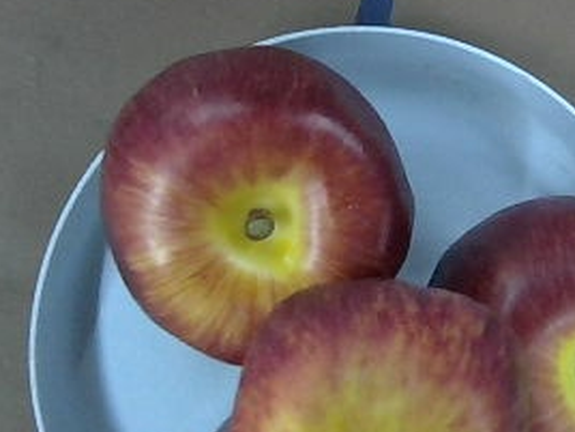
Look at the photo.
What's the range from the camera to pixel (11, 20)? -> approx. 293 mm
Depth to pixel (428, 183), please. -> approx. 291 mm
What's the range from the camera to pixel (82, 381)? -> approx. 300 mm
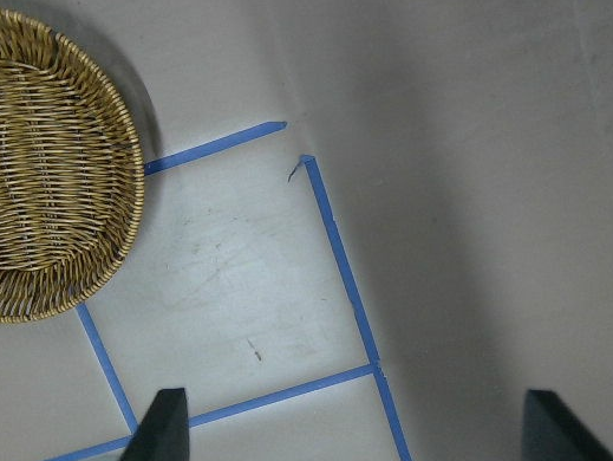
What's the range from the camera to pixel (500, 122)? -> approx. 451 mm
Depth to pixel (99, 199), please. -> approx. 454 mm
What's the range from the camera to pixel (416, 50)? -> approx. 437 mm
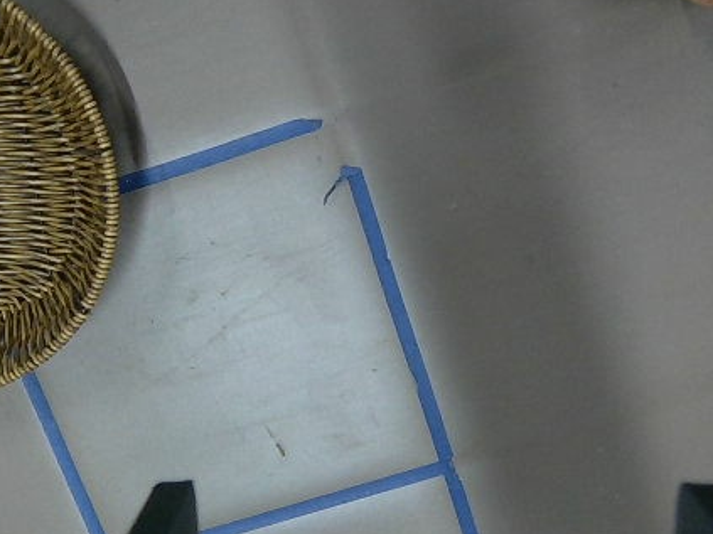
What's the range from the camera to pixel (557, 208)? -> approx. 464 mm
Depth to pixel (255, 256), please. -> approx. 471 mm
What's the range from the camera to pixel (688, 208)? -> approx. 464 mm
